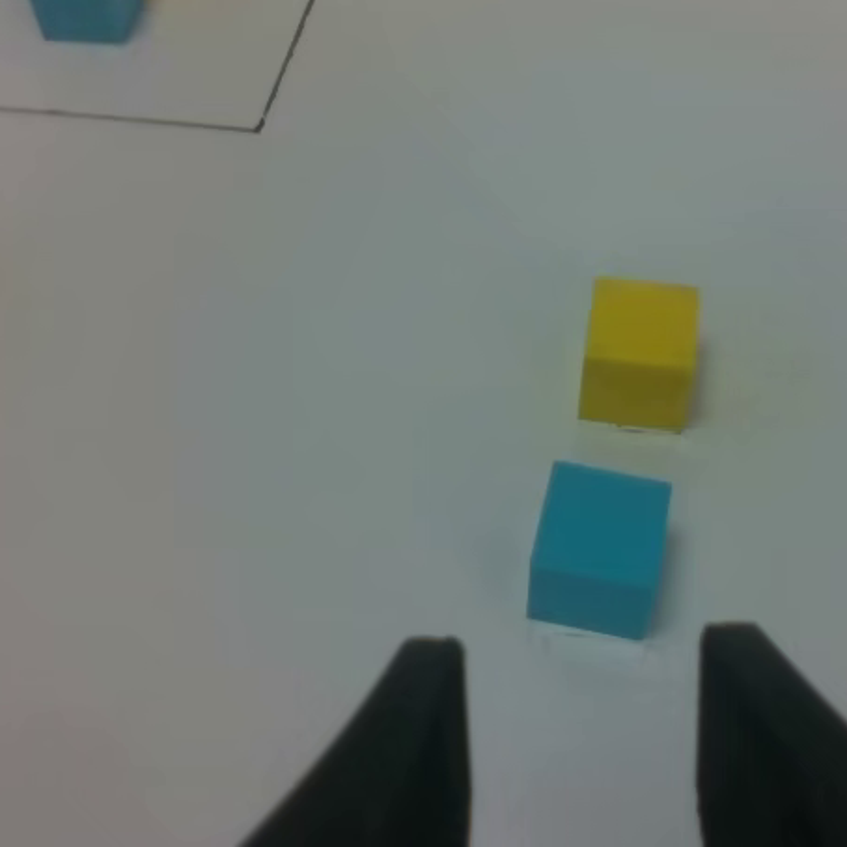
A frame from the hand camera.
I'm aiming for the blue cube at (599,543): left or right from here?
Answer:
Right
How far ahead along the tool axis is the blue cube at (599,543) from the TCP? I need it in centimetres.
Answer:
22 centimetres
